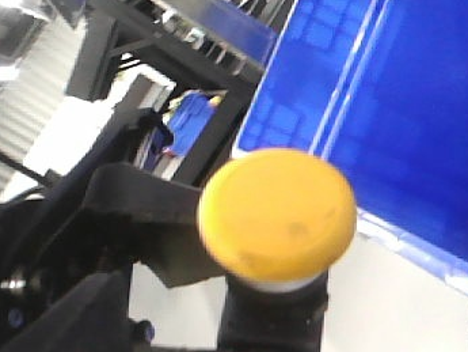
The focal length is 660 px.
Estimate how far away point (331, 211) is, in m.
0.157
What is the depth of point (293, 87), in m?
1.128
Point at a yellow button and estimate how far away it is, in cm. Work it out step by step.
Position in the image: (278, 214)
Edges: (198, 215), (356, 215)
Size in pixels = 356 - 198 = 158 px
True size ≈ 3.7 cm
Distance = focal length * true size / size in pixels = 660 * 3.7 / 158 = 15.5 cm
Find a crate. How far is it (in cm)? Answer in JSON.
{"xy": [323, 38], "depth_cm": 113.2}
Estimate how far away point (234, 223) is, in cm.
15.4
